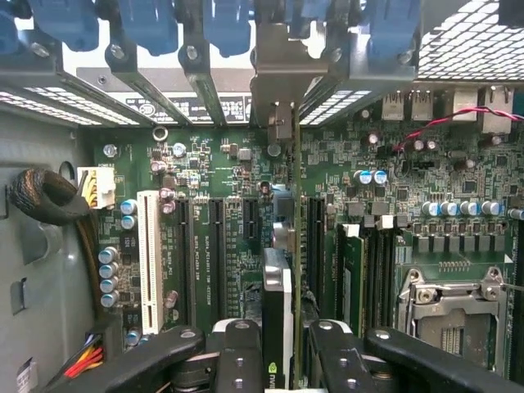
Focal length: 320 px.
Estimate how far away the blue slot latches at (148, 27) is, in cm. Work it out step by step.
Real size ≈ 1.3 cm
Endpoints: (124, 28), (176, 26)
Size in pixels = √((176 - 124)² + (28 - 26)²) = 52 px
Depth = focal length × real size / size in pixels = 320 × 1.3 / 52 = 8.0 cm
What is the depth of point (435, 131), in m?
0.203
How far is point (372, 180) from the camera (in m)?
0.201
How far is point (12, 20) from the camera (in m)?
0.082
